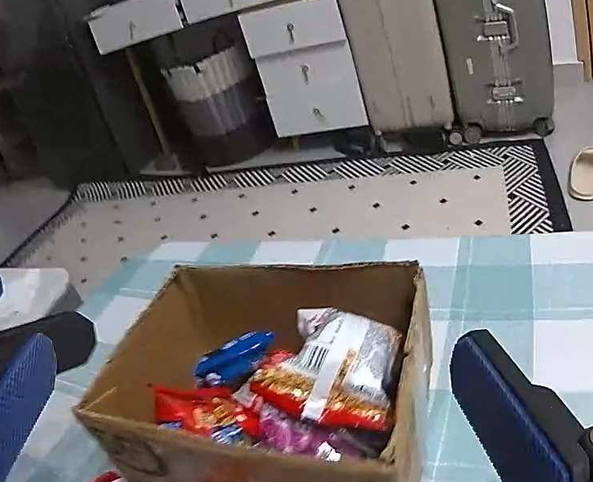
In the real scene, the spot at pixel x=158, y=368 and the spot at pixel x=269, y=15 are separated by 171.7 cm, point to point.
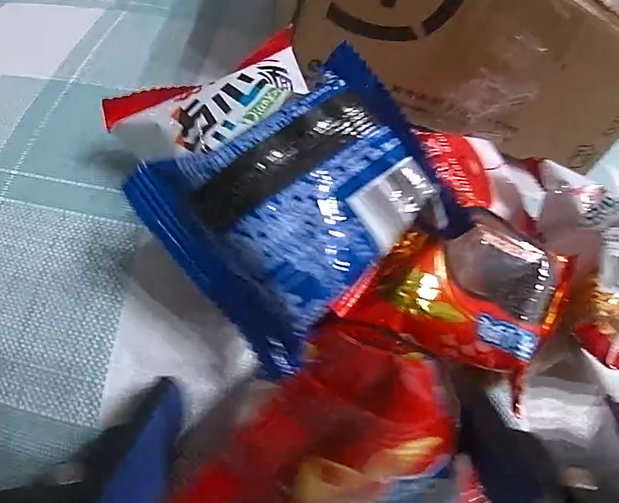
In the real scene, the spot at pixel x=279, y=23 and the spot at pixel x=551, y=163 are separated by 18.7 cm, point to point.
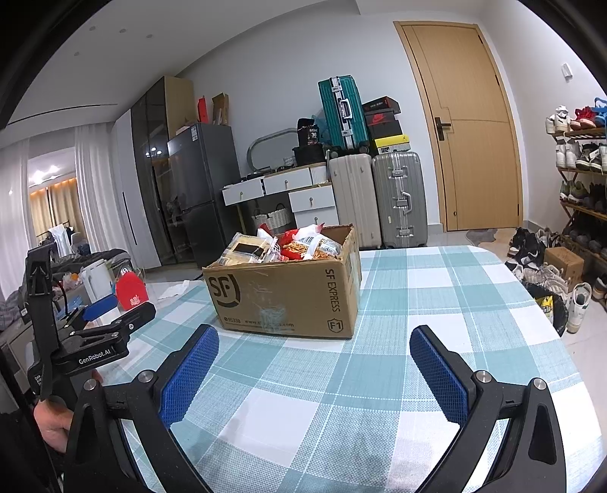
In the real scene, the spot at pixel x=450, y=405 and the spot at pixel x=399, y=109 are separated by 244.3 cm, point to point.
